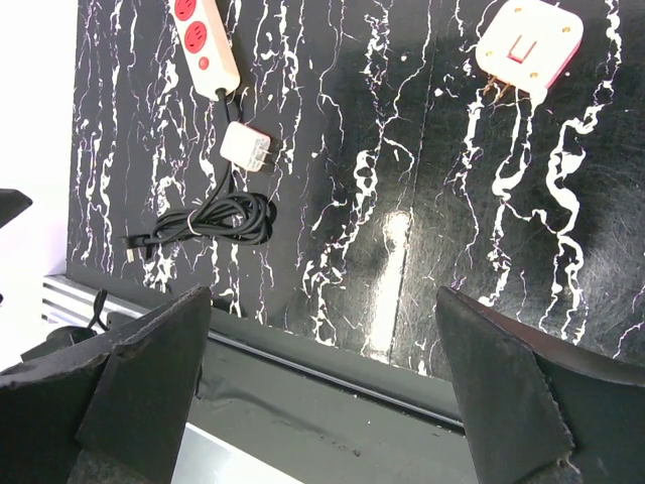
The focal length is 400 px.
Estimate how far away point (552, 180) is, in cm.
30.9
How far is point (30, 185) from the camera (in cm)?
65.1
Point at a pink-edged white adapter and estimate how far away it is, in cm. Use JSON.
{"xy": [528, 41], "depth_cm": 29.9}
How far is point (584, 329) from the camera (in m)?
0.302
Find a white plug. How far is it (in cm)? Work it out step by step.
Position in the image: (246, 148)
Edge pixels: (223, 138), (266, 156)
Apparent size = √((266 − 223)² + (156 − 138)²) = 47 px
Actual size ≈ 5.1 cm
Depth = focal length × actual size ÷ apparent size = 400 × 5.1 ÷ 47 = 43.4 cm
